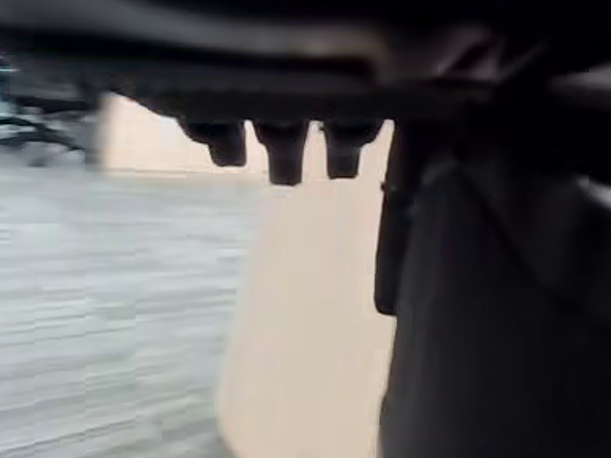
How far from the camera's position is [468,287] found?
5.7 cm

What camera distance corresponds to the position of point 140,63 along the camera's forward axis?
0.048 m

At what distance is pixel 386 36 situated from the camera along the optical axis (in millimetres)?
48

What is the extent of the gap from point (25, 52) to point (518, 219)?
0.055 m

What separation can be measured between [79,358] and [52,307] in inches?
10.23

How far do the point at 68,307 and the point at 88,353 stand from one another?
230mm

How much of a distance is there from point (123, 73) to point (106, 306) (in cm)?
146.8

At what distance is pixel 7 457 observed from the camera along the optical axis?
0.867 meters

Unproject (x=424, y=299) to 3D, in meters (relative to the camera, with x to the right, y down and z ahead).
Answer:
(0.016, 0.009, 0.063)

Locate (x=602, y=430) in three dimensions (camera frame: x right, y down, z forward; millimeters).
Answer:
(31, 21, 51)

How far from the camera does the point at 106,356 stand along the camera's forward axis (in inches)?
46.39

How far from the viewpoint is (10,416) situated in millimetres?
956

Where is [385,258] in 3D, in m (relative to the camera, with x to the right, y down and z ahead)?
(0.016, 0.006, 0.097)

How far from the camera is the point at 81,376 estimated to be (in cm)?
110.0

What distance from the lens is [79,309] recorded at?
1.349 metres

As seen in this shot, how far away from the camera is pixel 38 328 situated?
1.246 meters

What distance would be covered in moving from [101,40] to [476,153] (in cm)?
4.3
